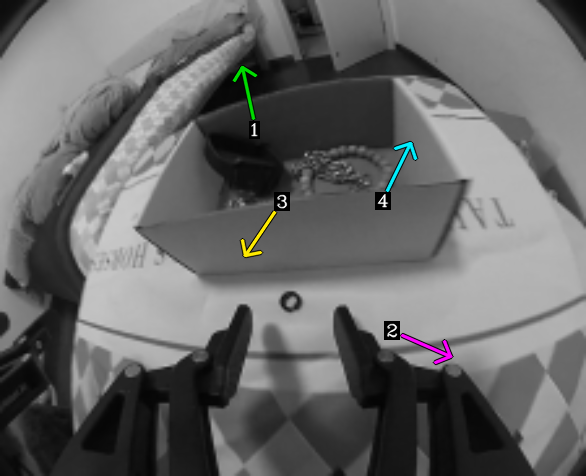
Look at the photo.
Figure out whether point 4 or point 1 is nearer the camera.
point 4
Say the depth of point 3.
roughly 14.2 cm
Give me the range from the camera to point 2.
roughly 10.1 cm
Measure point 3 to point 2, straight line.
roughly 14.0 cm
